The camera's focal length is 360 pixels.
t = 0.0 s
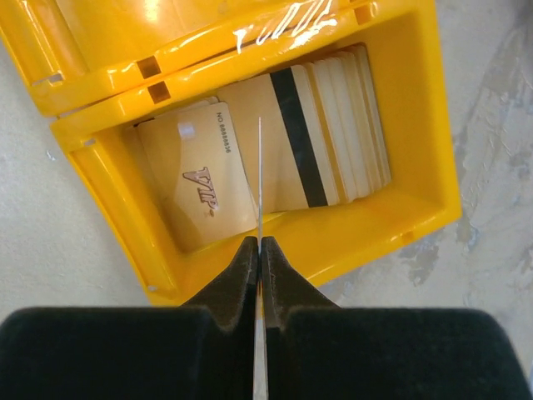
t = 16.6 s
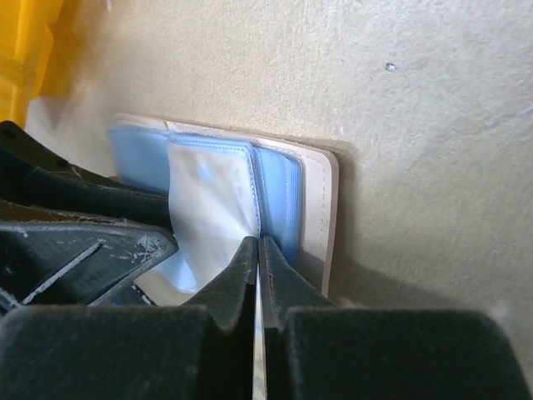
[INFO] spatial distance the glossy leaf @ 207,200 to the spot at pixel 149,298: 19.1 cm
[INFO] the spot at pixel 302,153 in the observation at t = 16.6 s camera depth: 12.2 cm
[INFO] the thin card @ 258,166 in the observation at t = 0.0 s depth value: 21.6 cm
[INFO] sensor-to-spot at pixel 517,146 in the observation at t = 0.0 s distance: 29.3 cm
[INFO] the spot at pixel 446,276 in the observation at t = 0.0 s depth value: 31.5 cm
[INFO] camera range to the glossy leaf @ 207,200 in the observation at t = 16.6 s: 16.6 cm
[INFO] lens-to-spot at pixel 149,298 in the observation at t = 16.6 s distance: 31.8 cm
